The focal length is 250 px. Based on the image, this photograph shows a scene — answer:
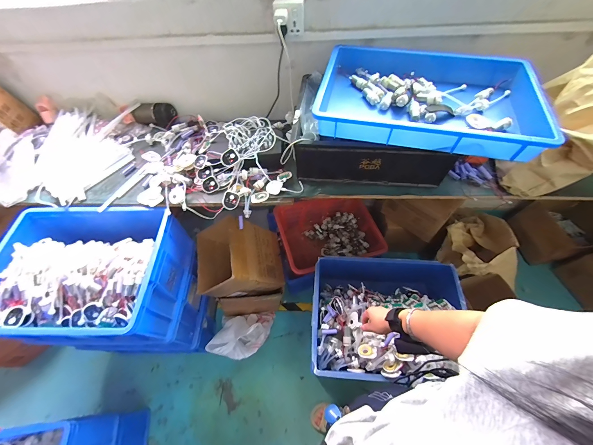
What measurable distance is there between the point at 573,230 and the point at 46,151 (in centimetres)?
264.1

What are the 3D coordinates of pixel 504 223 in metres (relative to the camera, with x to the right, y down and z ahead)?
(0.933, 0.006, 1.133)

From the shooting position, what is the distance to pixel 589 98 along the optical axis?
0.670 m

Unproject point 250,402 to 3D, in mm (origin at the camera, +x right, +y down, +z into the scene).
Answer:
(-218, 851, 1192)

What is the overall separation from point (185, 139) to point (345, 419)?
40.83 inches

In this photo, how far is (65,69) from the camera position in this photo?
1.017 meters

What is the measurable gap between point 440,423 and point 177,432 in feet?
4.653

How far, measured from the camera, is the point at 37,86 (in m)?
1.067

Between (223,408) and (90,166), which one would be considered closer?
(90,166)

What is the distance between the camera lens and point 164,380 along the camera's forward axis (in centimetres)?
124.1

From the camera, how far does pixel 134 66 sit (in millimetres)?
975

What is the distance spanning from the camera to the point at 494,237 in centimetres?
113.8

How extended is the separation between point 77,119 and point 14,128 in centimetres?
29.6

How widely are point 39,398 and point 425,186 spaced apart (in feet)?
6.474

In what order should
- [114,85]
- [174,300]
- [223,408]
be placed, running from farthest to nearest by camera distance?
[223,408], [114,85], [174,300]

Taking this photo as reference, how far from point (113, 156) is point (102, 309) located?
59.3 cm

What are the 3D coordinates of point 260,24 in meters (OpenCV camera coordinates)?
(-0.115, -0.634, 0.810)

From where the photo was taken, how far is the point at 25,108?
43.65 inches

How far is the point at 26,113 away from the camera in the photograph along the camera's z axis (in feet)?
3.650

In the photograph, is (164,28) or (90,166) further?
(90,166)

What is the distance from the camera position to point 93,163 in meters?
0.978

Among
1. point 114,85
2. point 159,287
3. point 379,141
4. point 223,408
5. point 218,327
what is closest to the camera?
point 379,141

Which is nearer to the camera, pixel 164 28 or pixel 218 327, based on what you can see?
pixel 164 28
